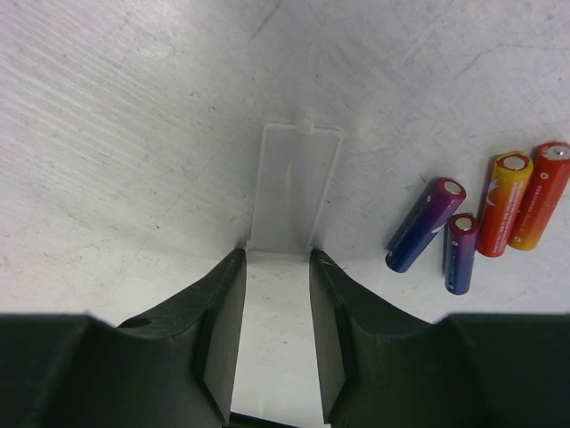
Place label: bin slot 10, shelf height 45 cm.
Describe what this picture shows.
Two dark gripper fingers reach toward a pale, translucent flat piece on a scuffed light grey surface, with four colourful batteries lying to the right.
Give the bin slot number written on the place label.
The bin slot number is 10.
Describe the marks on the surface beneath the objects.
The light grey surface is covered in scratches, scuffs and small dark specks.
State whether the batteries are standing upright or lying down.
The batteries are lying down on their sides.
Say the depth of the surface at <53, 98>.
The surface at <53, 98> is at a depth of 3.8 inches.
